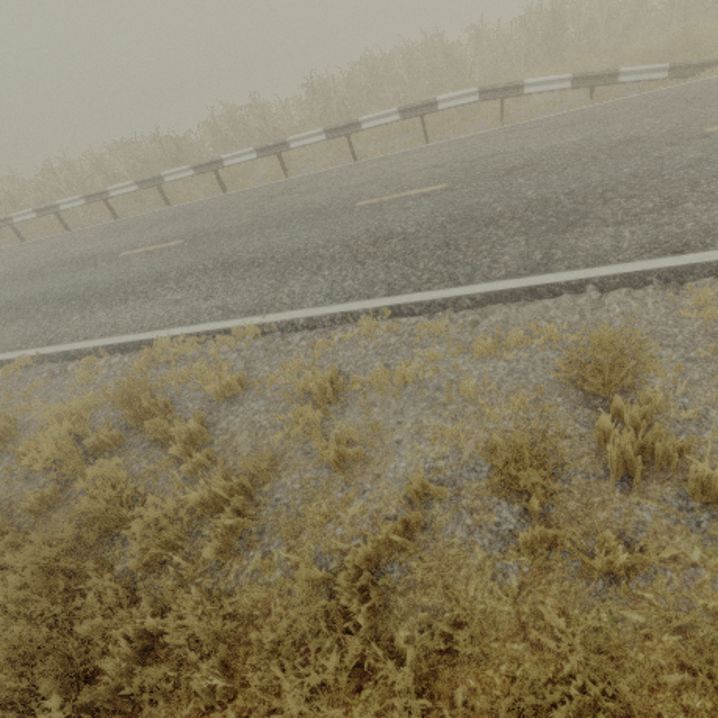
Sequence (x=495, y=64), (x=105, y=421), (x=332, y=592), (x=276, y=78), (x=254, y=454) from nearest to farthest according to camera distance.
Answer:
(x=332, y=592) < (x=254, y=454) < (x=105, y=421) < (x=495, y=64) < (x=276, y=78)

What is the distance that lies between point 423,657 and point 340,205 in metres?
8.43

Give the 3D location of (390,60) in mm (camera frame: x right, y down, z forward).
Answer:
(1226, -10818, 18712)

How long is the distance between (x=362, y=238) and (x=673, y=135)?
17.0 feet

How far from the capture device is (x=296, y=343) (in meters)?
6.74

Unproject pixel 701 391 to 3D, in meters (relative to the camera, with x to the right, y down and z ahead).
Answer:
(2.85, 0.27, 3.92)

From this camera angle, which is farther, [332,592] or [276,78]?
[276,78]

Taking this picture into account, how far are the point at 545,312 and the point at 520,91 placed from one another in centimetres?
837

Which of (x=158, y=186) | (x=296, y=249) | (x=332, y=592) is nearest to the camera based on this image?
(x=332, y=592)

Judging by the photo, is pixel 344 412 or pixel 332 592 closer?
pixel 332 592

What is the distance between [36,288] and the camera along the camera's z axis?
11.9 meters

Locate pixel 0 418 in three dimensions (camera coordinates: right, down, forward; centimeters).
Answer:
(-475, 81, 710)

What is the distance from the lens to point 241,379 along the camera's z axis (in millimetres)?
6205

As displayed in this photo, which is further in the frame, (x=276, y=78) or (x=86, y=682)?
(x=276, y=78)

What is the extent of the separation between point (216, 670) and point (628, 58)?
53.9ft

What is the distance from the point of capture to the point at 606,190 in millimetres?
6924

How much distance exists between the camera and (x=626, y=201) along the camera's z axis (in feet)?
21.4

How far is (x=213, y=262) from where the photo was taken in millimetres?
9638

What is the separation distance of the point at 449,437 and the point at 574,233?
3.55 meters

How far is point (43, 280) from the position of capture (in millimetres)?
12243

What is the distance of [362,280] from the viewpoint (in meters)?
7.19

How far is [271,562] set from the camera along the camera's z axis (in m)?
4.10
